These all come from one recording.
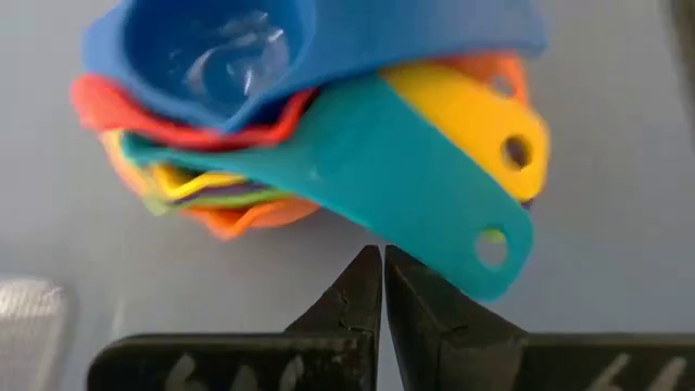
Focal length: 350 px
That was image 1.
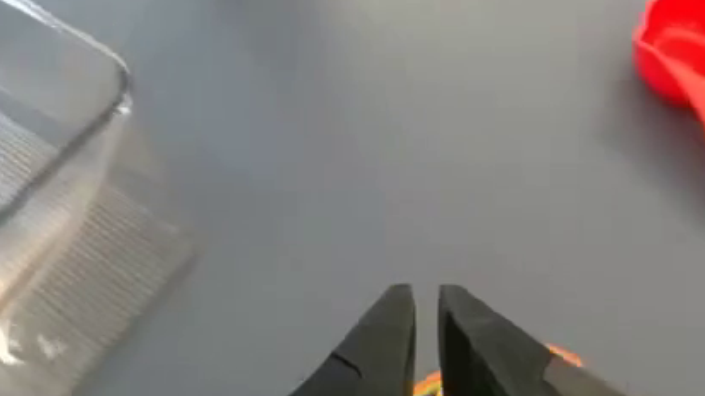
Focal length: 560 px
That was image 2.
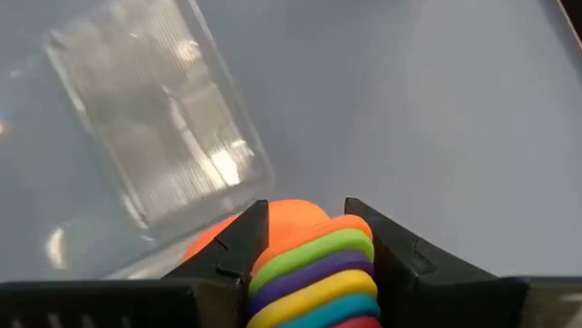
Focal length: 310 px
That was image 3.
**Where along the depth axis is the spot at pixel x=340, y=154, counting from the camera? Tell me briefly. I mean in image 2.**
Depth: 295 mm.

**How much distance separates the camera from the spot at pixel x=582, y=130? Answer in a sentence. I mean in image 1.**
It's 155 mm away.

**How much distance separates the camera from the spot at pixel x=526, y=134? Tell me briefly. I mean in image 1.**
Estimated at 100 mm.

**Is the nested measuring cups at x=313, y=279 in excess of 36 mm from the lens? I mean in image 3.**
Yes

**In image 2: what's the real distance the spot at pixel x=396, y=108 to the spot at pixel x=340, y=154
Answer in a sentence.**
I get 41 mm.

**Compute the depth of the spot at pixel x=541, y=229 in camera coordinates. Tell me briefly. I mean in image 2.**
About 258 mm from the camera.

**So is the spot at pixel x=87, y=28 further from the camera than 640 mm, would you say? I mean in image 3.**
No

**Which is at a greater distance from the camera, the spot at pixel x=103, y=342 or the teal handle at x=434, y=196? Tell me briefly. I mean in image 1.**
Probably the spot at pixel x=103, y=342.

